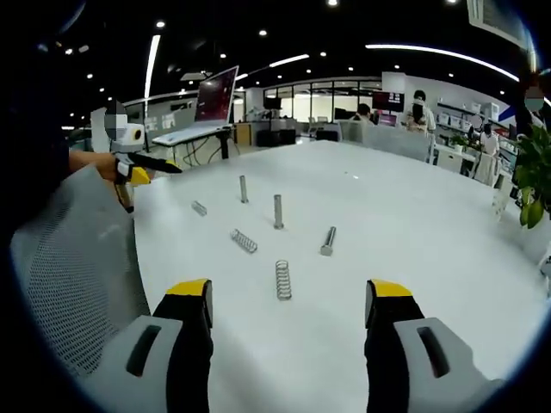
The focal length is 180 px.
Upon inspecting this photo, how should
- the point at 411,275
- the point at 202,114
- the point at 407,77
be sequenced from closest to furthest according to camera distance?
the point at 411,275 → the point at 202,114 → the point at 407,77

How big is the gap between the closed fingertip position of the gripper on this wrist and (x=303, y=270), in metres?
0.096

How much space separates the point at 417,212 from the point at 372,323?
0.363 m

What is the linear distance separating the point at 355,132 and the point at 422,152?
153.6 centimetres

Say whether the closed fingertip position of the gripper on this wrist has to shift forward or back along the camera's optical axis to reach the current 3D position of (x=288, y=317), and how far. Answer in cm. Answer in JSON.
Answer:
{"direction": "forward", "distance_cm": 3.1}

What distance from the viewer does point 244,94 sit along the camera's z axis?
5.439 m

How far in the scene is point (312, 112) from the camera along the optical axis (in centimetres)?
565.3

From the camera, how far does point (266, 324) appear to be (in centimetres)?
14.9

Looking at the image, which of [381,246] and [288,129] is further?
[288,129]

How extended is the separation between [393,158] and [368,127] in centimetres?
37.1

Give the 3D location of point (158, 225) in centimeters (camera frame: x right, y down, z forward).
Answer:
(-25.0, 4.8, 30.3)

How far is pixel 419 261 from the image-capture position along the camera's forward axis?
20.3 centimetres

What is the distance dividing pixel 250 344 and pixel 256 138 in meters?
5.746

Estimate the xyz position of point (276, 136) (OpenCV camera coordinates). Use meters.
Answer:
(-0.194, -1.998, 5.319)

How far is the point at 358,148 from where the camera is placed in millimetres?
1004

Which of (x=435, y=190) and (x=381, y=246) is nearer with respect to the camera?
(x=381, y=246)

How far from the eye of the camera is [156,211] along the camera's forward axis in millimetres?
357

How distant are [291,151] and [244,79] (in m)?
6.061

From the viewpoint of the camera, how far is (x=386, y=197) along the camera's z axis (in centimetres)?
39.7

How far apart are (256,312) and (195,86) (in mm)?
6250

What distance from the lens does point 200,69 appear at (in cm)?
386.3

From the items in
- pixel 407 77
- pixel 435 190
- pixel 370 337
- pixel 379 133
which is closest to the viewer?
pixel 370 337

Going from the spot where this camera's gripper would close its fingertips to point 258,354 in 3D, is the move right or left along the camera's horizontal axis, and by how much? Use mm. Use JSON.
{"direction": "left", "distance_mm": 26}

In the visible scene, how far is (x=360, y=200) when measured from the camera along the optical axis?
1.270 feet

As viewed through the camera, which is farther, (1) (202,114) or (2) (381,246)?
(1) (202,114)

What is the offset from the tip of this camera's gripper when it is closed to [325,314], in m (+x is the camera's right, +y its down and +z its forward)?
(0.040, 0.054, 0.032)

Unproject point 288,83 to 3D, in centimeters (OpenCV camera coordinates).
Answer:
(19.7, -410.8, 540.2)
